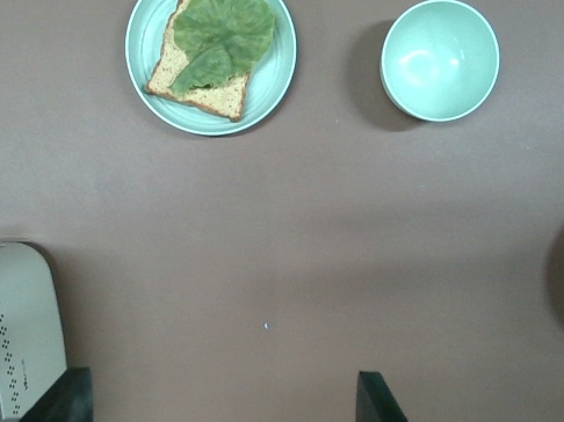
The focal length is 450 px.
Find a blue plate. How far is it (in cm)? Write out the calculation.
Position in the image: (270, 77)
Edges: (125, 48), (295, 48)
Apparent span = 295 − 125 = 170 px
Real span ≈ 19.8 cm
Depth = focal length × real span ÷ apparent span = 450 × 19.8 ÷ 170 = 52.4 cm
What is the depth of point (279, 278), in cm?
57.0
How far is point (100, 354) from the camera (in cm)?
57.2
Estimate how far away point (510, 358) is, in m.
0.590
